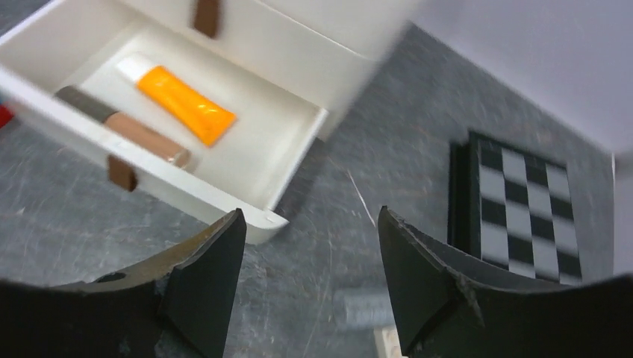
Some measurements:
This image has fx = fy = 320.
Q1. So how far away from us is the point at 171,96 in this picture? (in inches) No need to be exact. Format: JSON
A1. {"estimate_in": 12}

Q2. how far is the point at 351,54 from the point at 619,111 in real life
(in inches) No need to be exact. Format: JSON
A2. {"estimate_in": 20}

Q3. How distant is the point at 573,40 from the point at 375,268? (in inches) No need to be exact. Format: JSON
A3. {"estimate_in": 16}

